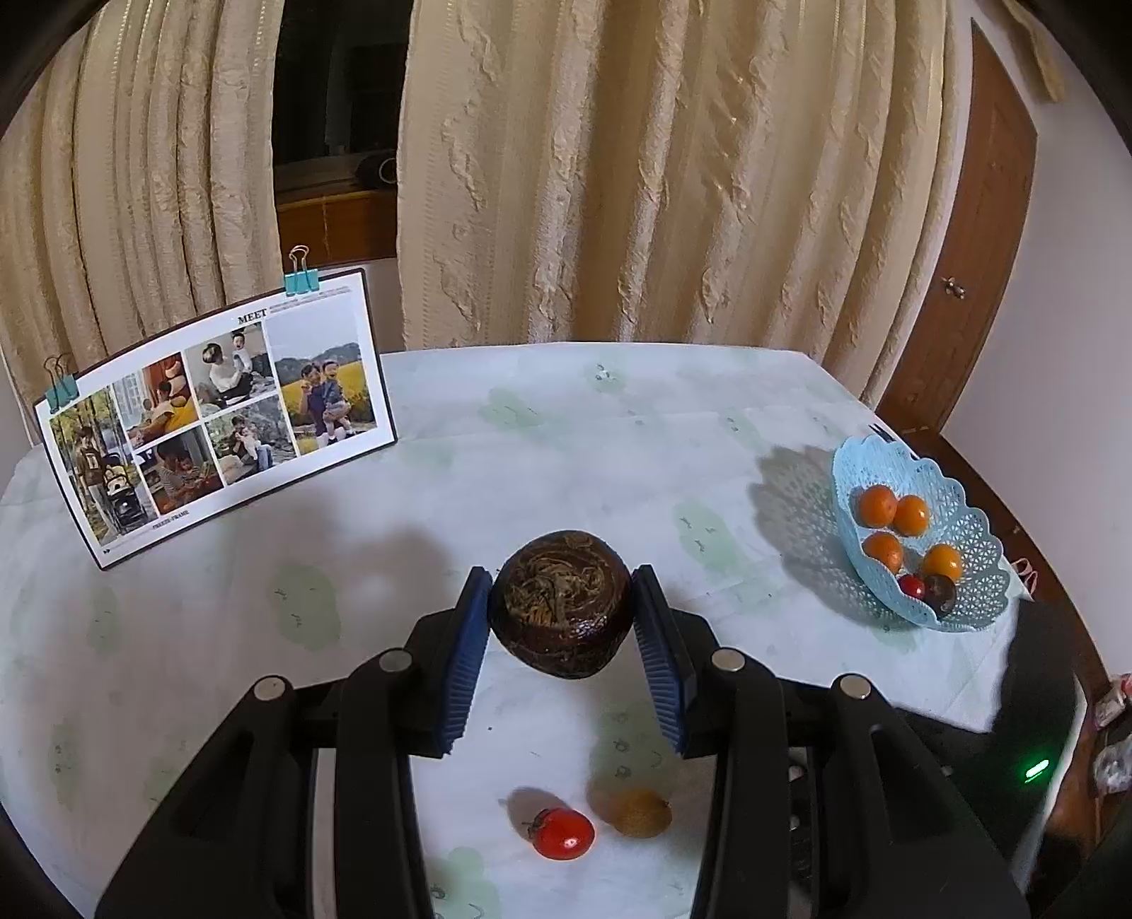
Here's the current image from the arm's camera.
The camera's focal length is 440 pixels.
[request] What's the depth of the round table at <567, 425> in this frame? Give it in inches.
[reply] 14.9 inches or so.
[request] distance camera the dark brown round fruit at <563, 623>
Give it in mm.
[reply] Depth: 102 millimetres.
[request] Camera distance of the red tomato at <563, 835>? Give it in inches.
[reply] It's 5.3 inches away.
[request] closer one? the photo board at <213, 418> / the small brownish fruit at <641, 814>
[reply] The small brownish fruit is nearer.
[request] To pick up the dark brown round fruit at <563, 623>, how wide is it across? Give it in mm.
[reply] I'd estimate 38 millimetres.
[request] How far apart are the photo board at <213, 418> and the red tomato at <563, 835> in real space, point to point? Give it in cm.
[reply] Just about 32.6 centimetres.
